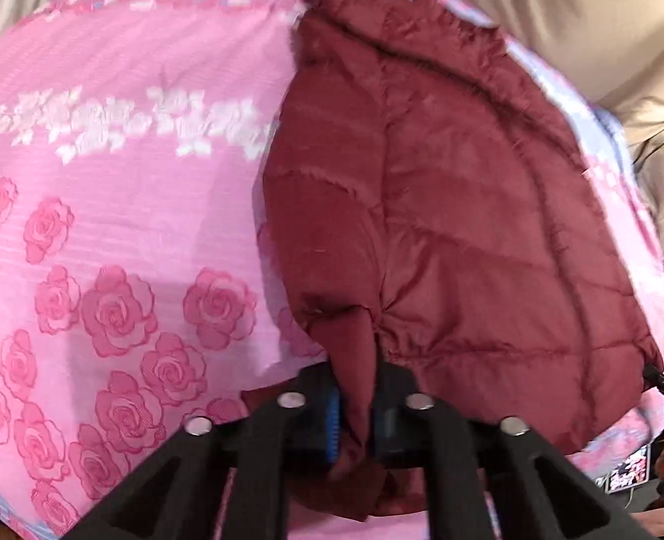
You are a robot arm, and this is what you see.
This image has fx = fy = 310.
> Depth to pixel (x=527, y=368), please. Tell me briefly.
Maybe 15.2 cm.
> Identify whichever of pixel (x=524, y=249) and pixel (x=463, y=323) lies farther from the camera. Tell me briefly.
Pixel (x=524, y=249), I'd say.
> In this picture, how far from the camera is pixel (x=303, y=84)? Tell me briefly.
It's 17.8 cm away.
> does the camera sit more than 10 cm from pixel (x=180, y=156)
Yes.
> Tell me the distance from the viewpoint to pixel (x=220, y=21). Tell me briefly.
Roughly 20.6 cm.
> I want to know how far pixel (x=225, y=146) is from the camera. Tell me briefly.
Pixel (x=225, y=146) sits about 16.5 cm away.
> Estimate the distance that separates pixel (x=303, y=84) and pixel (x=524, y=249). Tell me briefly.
Close to 18.8 cm.
